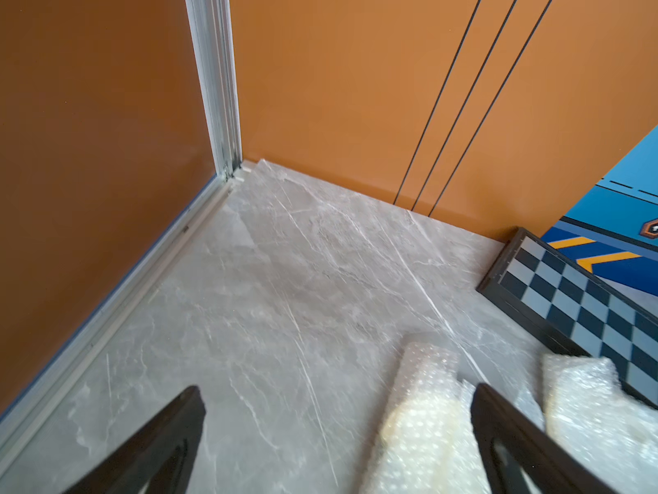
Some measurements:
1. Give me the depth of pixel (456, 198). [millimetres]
roughly 499 mm
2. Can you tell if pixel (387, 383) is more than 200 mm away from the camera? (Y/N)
Y
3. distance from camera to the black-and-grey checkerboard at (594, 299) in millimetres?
roughly 400 mm
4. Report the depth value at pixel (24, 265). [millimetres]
roughly 253 mm
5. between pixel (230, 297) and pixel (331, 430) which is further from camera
pixel (230, 297)
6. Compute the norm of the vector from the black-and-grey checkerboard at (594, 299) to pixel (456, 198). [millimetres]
roughly 249 mm
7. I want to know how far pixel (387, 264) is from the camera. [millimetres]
roughly 429 mm
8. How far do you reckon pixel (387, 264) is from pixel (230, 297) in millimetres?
roughly 231 mm
